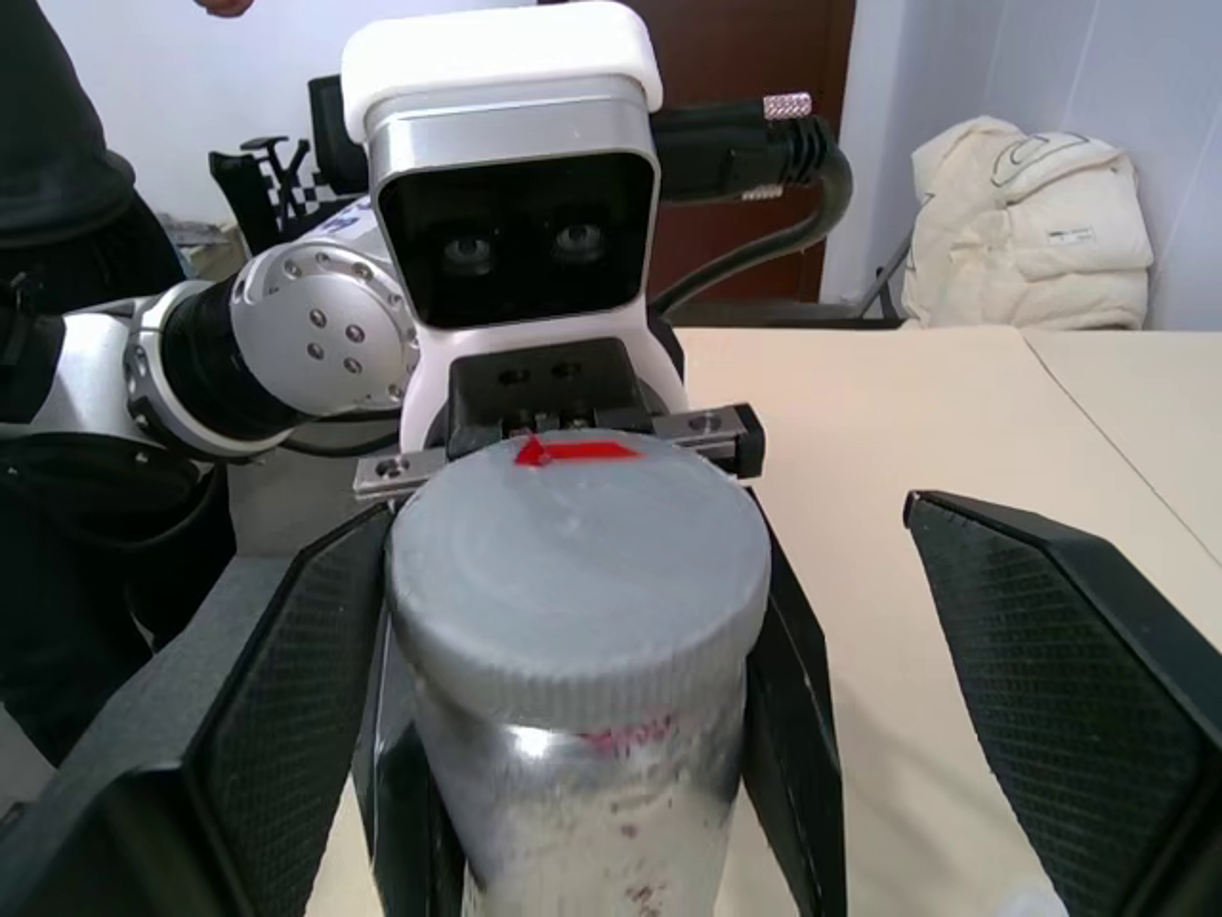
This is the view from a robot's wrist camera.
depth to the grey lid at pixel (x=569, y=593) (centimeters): 8.1
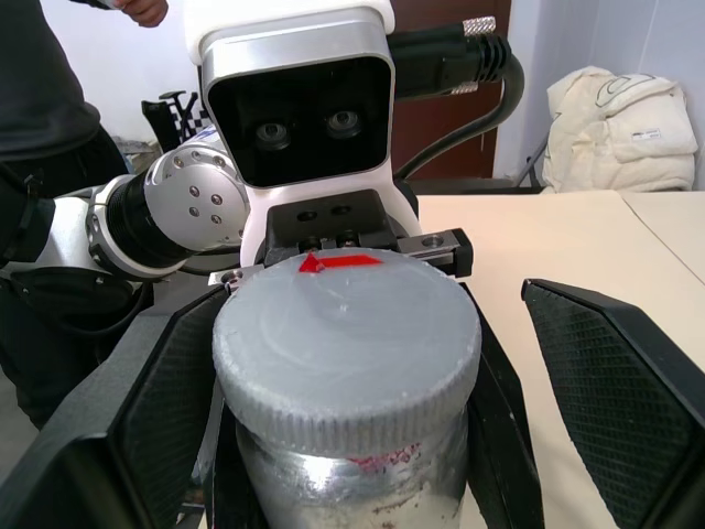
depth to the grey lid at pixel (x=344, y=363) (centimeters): 6.7
